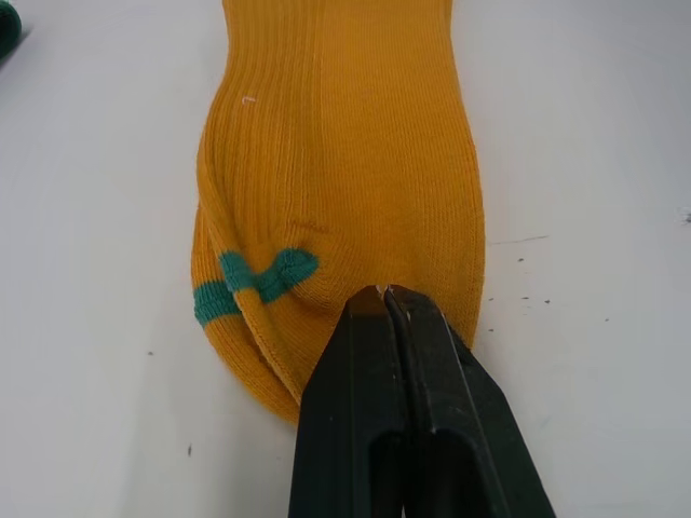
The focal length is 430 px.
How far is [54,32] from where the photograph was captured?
215mm

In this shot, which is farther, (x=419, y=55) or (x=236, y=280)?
(x=419, y=55)

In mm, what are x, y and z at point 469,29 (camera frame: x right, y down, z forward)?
(39, -72, 134)

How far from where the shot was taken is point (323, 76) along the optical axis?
0.133 m

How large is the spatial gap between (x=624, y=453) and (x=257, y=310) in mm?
73

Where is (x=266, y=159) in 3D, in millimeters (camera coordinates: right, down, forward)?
(-20, -26, 111)

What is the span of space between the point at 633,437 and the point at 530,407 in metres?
0.018

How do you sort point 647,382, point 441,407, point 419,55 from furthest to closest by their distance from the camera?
point 419,55
point 647,382
point 441,407

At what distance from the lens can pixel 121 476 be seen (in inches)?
3.56

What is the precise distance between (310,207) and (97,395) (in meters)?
0.068

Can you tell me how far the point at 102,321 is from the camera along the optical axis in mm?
110

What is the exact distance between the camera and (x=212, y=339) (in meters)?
0.091

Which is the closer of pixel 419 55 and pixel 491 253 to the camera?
pixel 491 253

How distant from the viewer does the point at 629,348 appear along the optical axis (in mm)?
84

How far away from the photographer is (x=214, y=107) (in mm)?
118

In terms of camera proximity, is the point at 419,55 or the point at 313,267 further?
the point at 419,55

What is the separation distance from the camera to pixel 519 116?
113 mm

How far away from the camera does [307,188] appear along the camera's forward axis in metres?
0.108

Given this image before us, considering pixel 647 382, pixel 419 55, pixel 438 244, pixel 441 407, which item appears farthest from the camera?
pixel 419 55

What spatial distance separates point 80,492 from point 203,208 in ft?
0.219

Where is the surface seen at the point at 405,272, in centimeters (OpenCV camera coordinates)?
(1.4, 0.3, 9.9)

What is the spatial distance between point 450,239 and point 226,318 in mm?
54

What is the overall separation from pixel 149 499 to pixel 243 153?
0.081 meters
